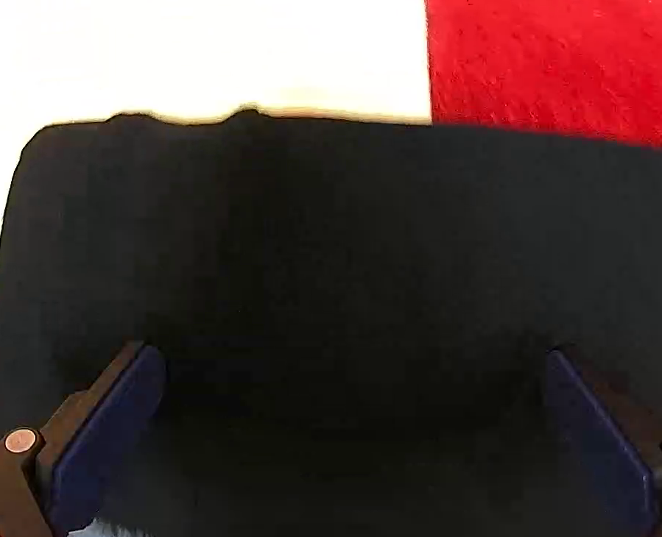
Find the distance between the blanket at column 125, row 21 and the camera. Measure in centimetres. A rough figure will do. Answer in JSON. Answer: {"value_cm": 20}
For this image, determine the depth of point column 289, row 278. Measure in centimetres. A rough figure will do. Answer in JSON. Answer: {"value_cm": 14}
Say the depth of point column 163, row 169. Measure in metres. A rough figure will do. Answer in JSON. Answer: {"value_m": 0.15}
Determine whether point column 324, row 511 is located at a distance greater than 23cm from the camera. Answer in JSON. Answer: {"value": false}
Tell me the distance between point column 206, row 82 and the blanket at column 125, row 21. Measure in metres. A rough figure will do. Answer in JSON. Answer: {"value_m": 0.08}
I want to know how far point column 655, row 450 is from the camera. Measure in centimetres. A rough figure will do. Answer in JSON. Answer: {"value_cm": 7}
